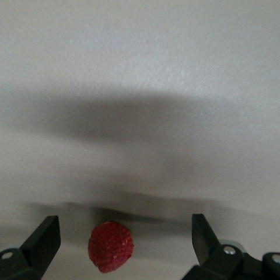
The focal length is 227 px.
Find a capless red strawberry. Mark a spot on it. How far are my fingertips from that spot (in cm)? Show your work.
Where the fingertips would meet: pixel (126, 223), depth ≈ 16.4 cm
Capless red strawberry: pixel (110, 246), depth ≈ 14.9 cm
Ahead = object depth − fingertip depth = 14.9 − 16.4 = -1.5 cm
Right of the fingertips ≈ -1.0 cm
Down from the fingertips ≈ 1.0 cm
Straight-line distance = √(ahead² + right² + down²) = √((-1.5)² + (-1.0)² + 1.0²) = 2.1 cm
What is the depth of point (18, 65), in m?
0.146
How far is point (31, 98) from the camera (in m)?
0.150
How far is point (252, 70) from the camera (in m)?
0.141
